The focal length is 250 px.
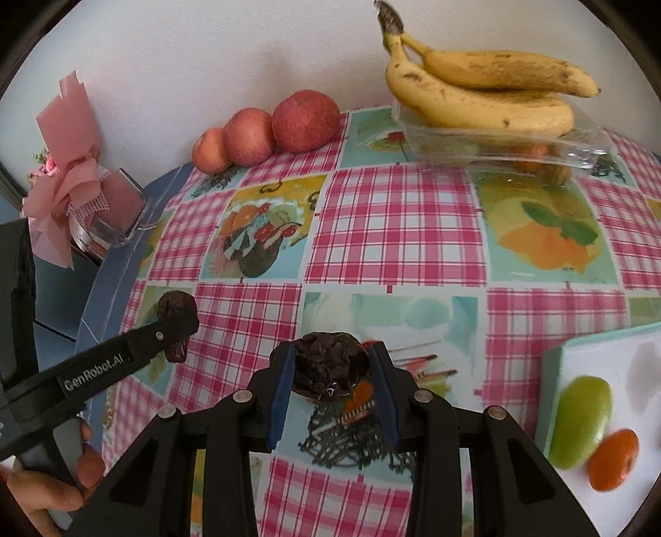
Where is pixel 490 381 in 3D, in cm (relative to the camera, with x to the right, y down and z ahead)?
(9.1, 5.5, 11.4)

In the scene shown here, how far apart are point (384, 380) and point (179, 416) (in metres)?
0.071

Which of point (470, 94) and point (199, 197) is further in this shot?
point (199, 197)

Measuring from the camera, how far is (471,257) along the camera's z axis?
14.2 cm

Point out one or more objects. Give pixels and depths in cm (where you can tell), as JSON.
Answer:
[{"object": "patterned tablecloth", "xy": [397, 231], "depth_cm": 17.0}, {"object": "clear plastic tray", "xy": [578, 151]}, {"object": "orange tangerine", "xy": [614, 458]}, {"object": "white board", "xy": [600, 359]}, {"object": "green mango", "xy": [581, 421]}]

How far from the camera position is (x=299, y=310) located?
0.175 metres

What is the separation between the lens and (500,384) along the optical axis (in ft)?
0.363

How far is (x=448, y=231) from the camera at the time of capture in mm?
155

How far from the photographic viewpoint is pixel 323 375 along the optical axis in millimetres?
108

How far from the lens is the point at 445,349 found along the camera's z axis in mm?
131

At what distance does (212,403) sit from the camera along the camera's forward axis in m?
0.169

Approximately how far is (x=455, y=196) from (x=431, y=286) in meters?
0.079

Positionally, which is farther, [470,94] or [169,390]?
[169,390]

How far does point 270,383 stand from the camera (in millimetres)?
81

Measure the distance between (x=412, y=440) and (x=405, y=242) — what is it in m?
0.130

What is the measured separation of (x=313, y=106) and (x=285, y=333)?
0.223m

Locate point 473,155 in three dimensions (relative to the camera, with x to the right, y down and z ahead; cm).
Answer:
(10.5, -9.3, 14.5)
